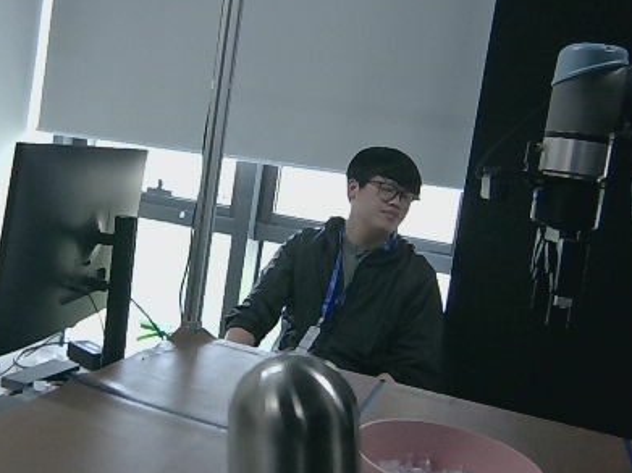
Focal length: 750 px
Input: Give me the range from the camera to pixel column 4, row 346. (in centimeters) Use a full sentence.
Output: The z-distance from the camera to pixel column 4, row 346 is 108.3 cm.
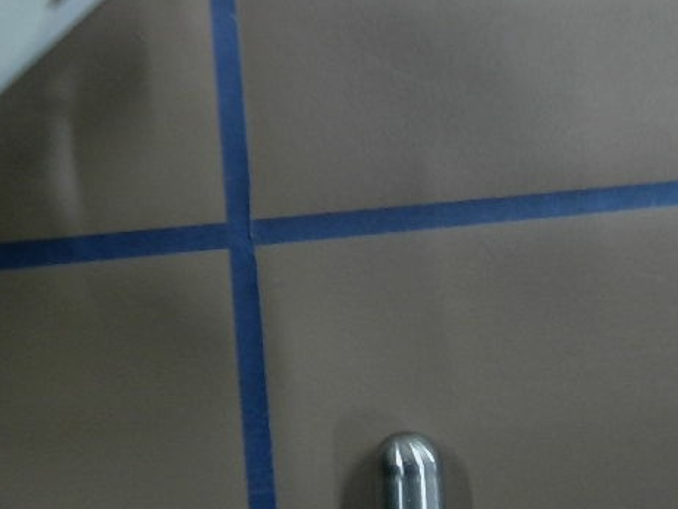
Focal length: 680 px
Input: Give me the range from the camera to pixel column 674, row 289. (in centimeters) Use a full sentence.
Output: The z-distance from the camera to pixel column 674, row 289 is 26.1 cm.
